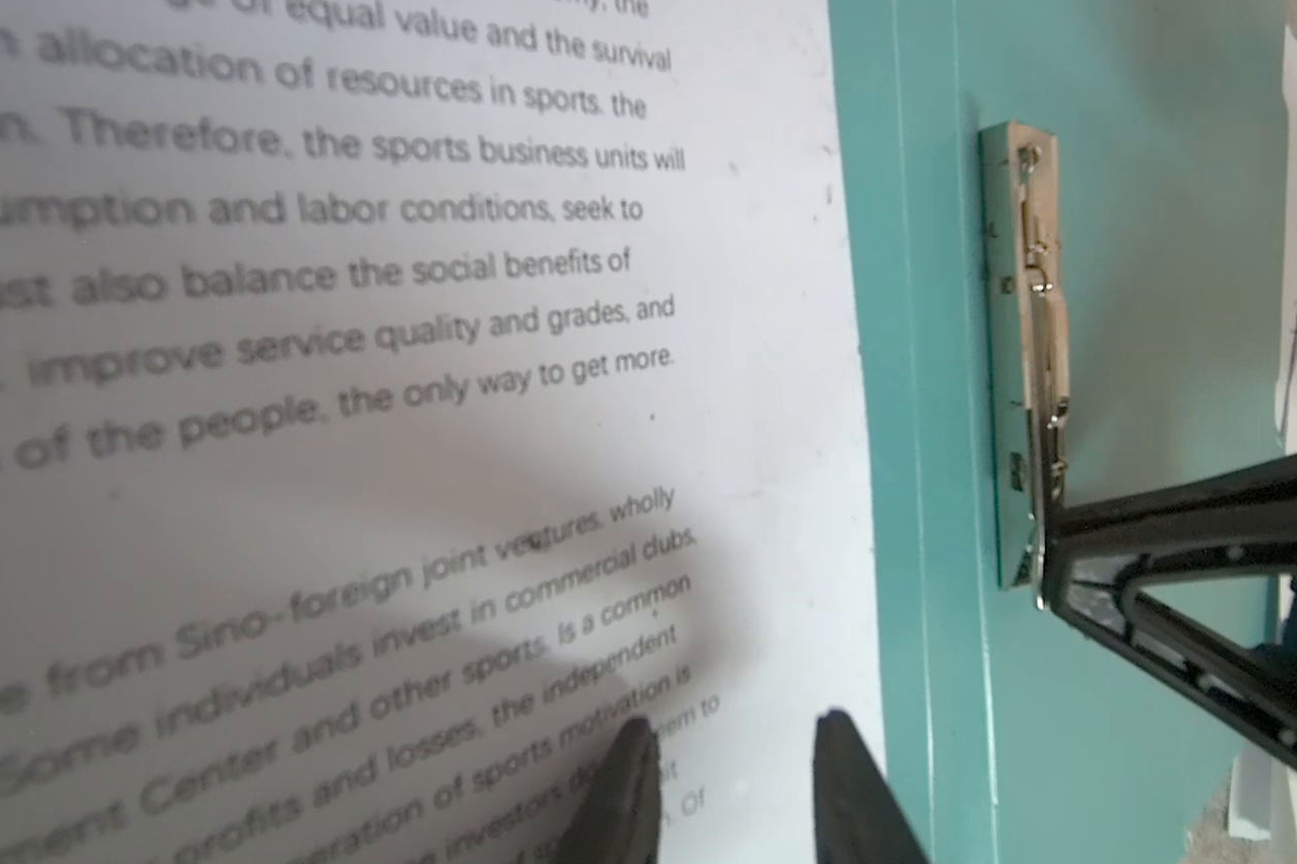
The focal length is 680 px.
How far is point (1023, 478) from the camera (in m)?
0.148
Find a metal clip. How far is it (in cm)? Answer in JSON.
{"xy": [1020, 150], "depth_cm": 14.2}
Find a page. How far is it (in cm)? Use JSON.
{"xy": [321, 430], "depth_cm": 7.1}
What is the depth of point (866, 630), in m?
0.126
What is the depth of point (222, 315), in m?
0.066
